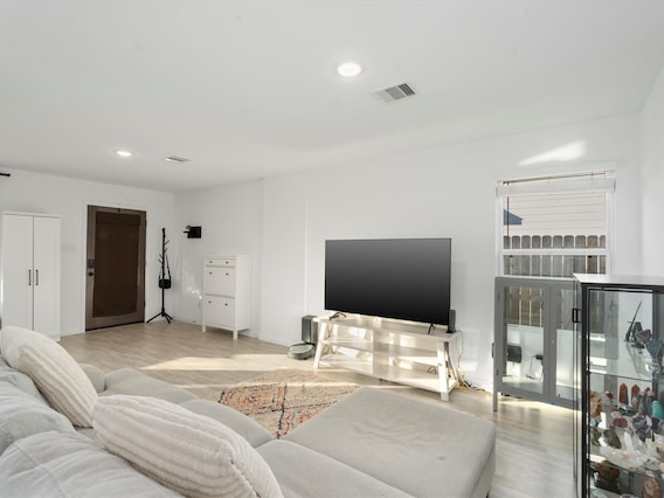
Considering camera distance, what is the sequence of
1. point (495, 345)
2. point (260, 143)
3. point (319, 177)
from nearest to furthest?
point (495, 345), point (260, 143), point (319, 177)

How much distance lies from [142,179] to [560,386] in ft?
19.8

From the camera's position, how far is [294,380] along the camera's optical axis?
374 cm

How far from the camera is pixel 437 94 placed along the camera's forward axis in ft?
8.36

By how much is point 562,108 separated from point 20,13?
342 cm

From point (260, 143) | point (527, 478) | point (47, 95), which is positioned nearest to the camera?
point (527, 478)

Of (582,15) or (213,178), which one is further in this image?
(213,178)

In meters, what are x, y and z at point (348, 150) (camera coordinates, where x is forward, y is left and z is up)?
(3.99, -0.19, 1.09)

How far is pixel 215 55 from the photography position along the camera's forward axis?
210 centimetres

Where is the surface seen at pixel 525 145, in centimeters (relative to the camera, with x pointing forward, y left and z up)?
(334, -181, 97)

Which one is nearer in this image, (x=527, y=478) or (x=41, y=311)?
(x=527, y=478)

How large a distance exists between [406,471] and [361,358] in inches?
110

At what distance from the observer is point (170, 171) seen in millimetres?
5133

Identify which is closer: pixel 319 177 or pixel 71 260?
pixel 319 177

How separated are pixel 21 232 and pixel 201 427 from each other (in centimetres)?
567

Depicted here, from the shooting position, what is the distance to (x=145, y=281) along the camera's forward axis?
22.2ft

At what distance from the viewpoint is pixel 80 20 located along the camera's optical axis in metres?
1.80

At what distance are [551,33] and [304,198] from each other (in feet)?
11.7

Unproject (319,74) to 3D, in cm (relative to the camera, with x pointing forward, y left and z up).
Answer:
(229, 7, 110)

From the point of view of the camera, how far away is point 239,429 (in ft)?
5.68

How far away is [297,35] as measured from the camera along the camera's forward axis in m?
1.89

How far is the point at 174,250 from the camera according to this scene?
712cm

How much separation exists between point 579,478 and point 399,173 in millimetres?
3108
